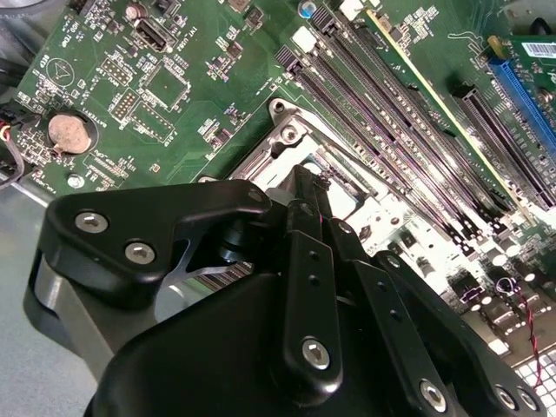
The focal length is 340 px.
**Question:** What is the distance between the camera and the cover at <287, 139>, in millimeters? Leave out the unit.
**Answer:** 169

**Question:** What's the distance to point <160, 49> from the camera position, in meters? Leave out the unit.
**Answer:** 0.146

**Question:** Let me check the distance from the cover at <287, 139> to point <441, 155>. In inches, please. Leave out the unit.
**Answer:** 3.2

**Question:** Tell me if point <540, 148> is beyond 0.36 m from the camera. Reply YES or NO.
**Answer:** NO

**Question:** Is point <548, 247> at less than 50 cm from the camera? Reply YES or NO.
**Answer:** YES

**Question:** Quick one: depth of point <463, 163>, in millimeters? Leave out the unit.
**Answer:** 181

